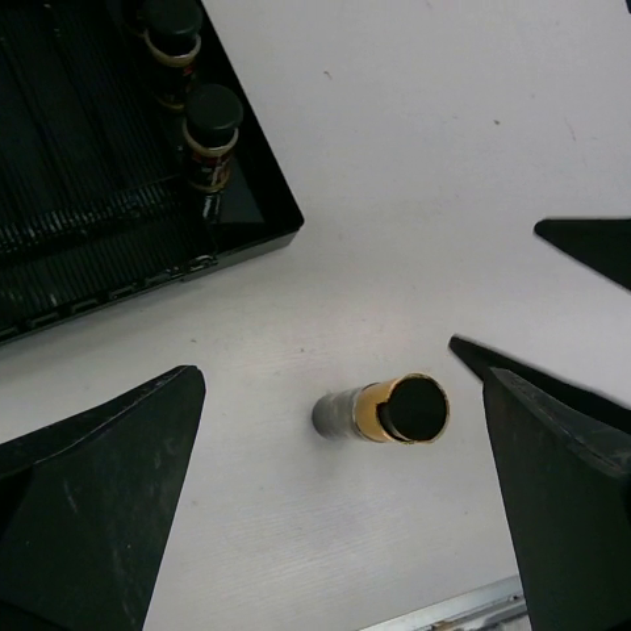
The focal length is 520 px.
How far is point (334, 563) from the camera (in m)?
0.44
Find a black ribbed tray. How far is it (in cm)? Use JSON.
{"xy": [75, 217], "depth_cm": 41.9}
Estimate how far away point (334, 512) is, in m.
0.45
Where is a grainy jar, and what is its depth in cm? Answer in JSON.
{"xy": [213, 105], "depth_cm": 37.2}
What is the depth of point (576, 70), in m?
0.67
